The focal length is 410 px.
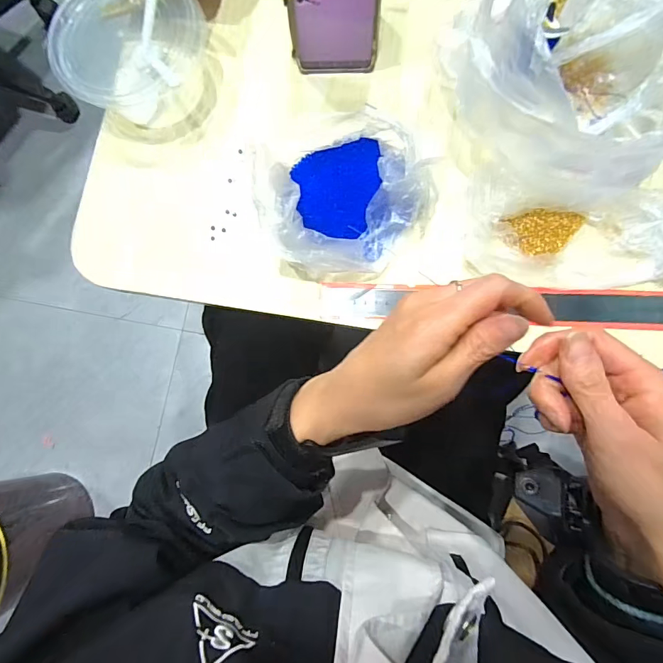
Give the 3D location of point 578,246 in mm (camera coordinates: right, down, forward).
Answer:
(220, -77, 378)

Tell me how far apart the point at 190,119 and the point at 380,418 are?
0.375 metres

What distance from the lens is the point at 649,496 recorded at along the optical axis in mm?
205

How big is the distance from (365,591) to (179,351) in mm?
734

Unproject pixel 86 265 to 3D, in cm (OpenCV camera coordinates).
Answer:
(-24.0, -6.4, 38.3)

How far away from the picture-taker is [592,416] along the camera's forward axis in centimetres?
21.5

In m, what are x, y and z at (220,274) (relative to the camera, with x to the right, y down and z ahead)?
(-0.110, -0.056, 0.393)

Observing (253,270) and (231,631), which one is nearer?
(231,631)

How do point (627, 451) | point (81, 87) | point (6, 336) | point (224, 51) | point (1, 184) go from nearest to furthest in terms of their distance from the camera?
point (627, 451) < point (81, 87) < point (224, 51) < point (6, 336) < point (1, 184)

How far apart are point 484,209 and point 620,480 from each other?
23.8 centimetres

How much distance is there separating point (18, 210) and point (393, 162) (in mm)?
1057

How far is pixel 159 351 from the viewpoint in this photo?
0.883m

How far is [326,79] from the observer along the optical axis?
0.417 metres

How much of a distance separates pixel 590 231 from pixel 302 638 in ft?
1.275

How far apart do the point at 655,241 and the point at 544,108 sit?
0.171 m

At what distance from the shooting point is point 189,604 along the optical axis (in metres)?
0.209

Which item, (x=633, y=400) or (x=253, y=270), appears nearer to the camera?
(x=633, y=400)

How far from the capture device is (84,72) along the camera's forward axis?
378 mm

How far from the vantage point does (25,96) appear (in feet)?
3.154

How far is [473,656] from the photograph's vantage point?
16.5cm

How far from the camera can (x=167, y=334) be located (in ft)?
2.888

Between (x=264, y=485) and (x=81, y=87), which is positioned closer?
(x=264, y=485)

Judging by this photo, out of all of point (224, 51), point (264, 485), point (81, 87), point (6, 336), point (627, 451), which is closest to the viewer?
point (627, 451)
